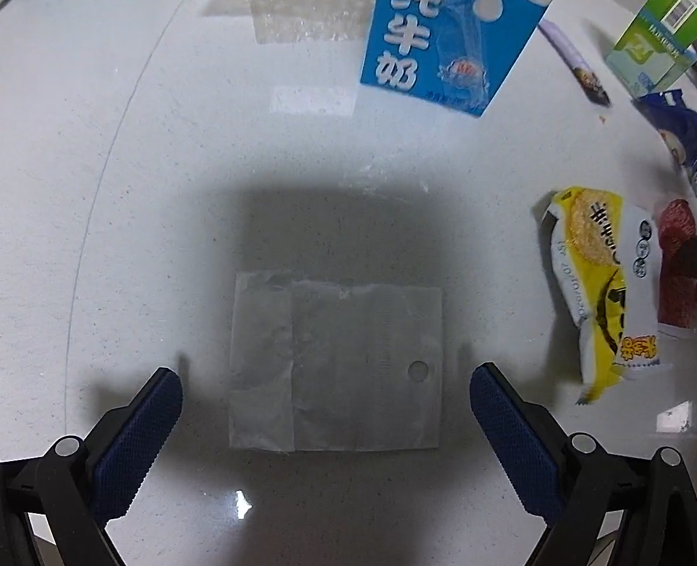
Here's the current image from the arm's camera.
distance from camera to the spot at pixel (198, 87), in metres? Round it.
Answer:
roughly 0.15 metres
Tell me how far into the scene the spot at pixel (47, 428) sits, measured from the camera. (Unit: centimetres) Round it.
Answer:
roughly 10 centimetres
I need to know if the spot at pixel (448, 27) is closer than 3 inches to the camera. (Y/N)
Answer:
N
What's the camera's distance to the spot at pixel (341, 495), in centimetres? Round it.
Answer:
roughly 11 centimetres
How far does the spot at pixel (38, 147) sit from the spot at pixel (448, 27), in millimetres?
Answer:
roughly 210 millimetres
